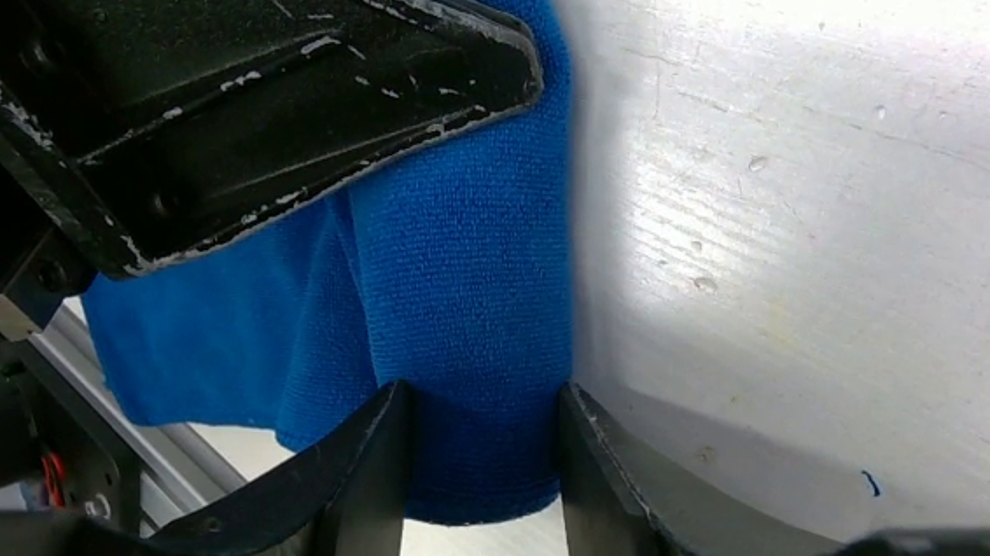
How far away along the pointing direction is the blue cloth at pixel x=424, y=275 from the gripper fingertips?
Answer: 1.2 centimetres
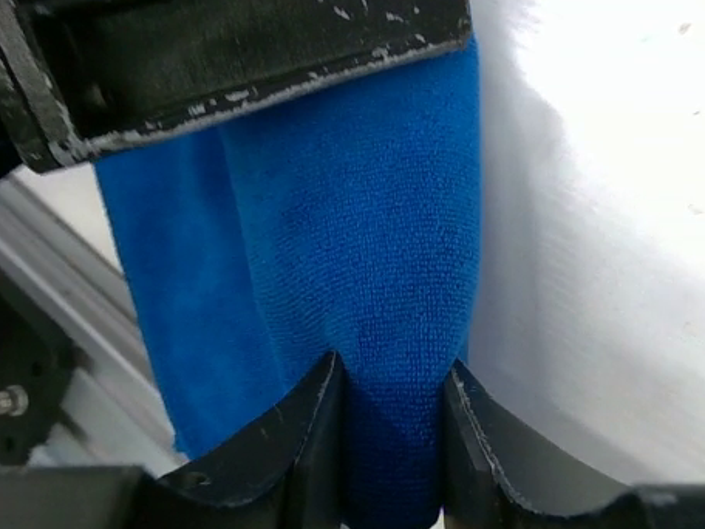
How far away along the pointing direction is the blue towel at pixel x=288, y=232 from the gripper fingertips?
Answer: 1.7 centimetres
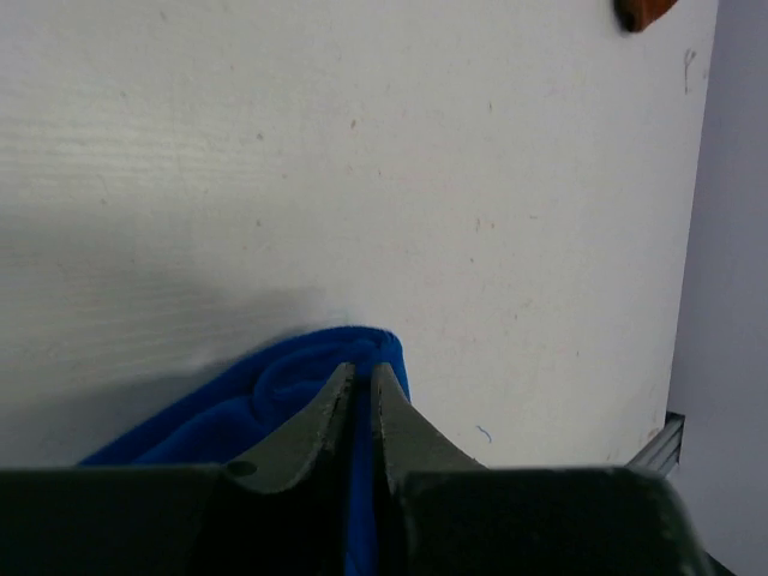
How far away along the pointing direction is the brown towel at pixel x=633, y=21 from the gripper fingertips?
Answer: 33.4 centimetres
